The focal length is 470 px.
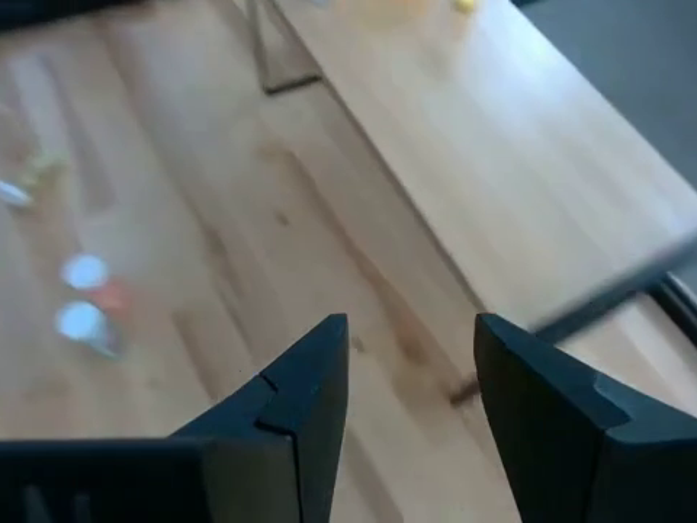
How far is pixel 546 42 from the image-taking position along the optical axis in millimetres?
387

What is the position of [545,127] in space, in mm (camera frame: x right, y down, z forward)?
(147, -100, 343)

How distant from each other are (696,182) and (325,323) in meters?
1.966

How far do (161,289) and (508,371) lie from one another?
389mm

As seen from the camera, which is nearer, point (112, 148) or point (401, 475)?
point (401, 475)

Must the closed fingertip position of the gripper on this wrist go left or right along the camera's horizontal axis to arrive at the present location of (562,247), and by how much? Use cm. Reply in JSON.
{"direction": "right", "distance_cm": 12.0}

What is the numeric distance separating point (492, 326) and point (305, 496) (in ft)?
0.162

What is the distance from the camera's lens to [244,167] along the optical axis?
487mm

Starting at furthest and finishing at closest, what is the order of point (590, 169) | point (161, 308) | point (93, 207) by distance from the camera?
1. point (93, 207)
2. point (161, 308)
3. point (590, 169)

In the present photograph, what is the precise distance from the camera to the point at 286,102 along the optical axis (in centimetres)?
53.0

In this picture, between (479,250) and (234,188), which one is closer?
(479,250)

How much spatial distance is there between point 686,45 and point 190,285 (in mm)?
2402

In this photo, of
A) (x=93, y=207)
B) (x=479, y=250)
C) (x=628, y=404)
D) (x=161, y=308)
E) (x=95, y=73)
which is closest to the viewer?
(x=628, y=404)

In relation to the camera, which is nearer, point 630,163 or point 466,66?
point 630,163

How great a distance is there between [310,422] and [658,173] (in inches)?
14.18

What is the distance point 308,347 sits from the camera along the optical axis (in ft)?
0.286

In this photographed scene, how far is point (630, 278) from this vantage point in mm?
251

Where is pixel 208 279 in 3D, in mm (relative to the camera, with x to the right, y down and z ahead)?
(-124, 16, 429)

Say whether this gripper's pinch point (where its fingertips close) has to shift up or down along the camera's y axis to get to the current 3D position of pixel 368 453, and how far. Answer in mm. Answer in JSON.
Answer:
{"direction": "down", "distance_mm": 133}

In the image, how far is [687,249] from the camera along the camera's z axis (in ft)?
0.864

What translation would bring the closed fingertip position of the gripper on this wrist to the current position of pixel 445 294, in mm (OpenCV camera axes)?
(73, 13, 327)

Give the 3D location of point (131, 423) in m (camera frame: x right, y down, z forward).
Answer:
(-0.166, 0.124, 0.373)

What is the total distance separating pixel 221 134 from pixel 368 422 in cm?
32.6

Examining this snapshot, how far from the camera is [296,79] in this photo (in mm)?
545

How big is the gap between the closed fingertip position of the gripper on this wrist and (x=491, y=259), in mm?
195

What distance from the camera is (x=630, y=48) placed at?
1902 millimetres

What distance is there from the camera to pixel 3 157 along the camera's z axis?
1.559ft
